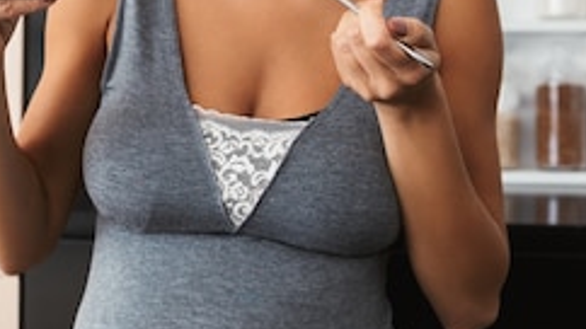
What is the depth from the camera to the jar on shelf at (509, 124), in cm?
226.0
